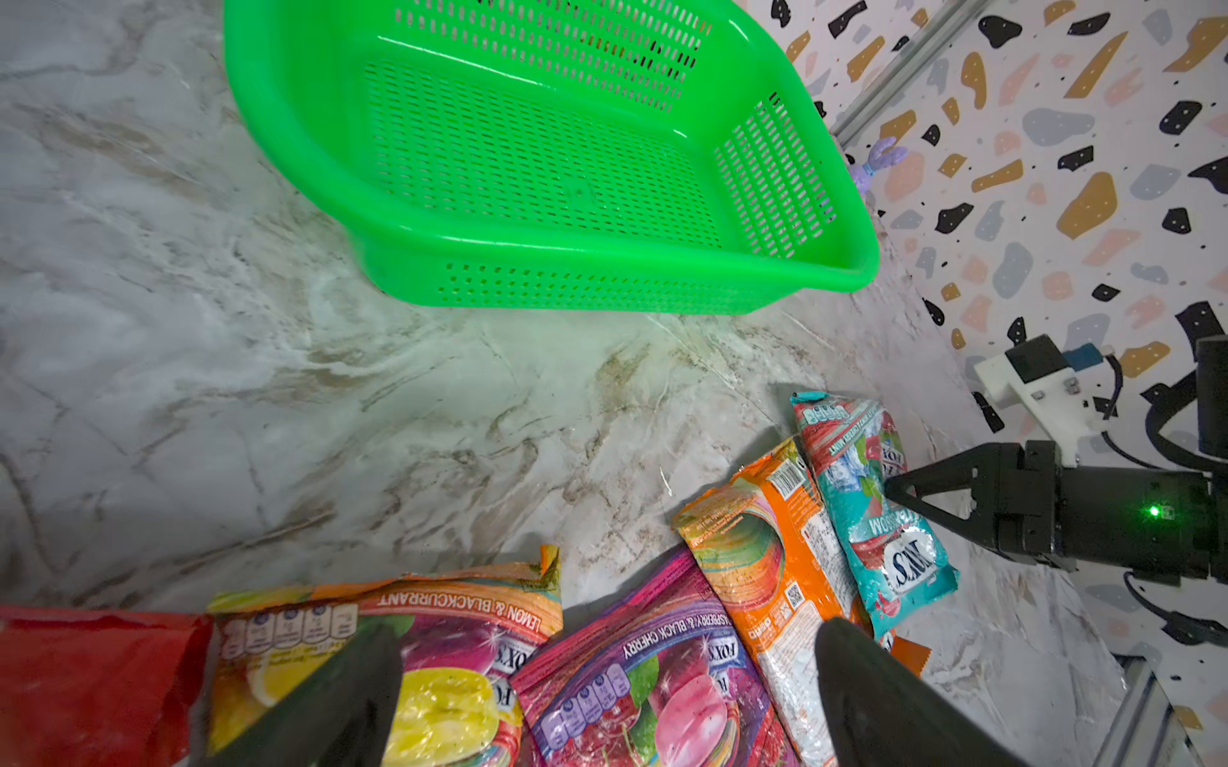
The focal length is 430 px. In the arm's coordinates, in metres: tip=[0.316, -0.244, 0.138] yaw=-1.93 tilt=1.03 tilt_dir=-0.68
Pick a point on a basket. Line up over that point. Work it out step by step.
Basket: pixel (598, 256)
Where the gripper would land: (494, 642)
Error right in the image: about 0.012 m
Error up in the image: about 0.139 m
Image right, in the arm's axes = (cos(yaw), sin(yaw)) = (cos(-1.93), sin(-1.93)) = (-0.352, -0.936)
Image up, in the arm's axes = (-sin(yaw), cos(yaw)) = (0.936, -0.352)
Move = error right * image right + error up * image up = 0.012 * (-0.352, -0.936) + 0.139 * (0.936, -0.352) = (0.126, -0.060) m
New position = tip + move = (0.316, -0.244) + (0.126, -0.060) = (0.442, -0.304) m
Length of the move = sqrt(0.126^2 + (-0.060)^2) = 0.140 m
Already lined up (within 0.02 m)? 0.140 >= 0.02, so no
